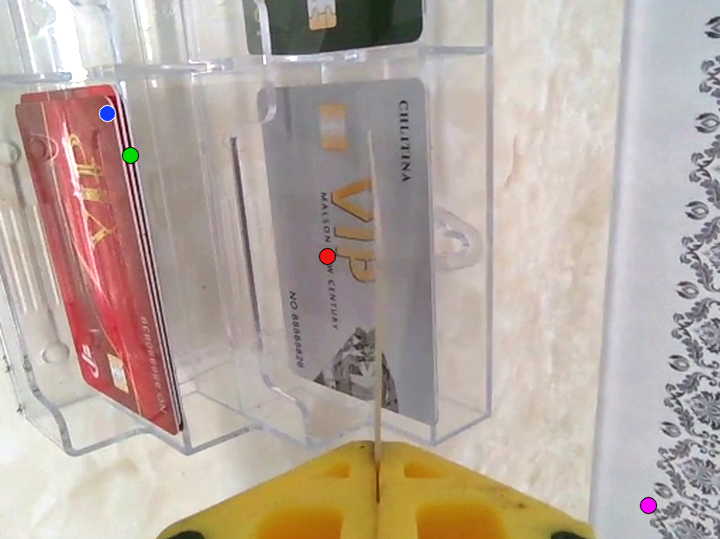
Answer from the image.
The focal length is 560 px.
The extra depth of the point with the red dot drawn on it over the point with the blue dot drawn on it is 2.7 centimeters.
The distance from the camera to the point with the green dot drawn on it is 12.5 centimeters.
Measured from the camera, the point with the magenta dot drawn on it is 45.9 centimeters away.
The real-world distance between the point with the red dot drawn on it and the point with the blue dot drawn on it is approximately 6.2 centimeters.
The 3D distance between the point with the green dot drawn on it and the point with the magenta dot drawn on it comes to 49.9 centimeters.
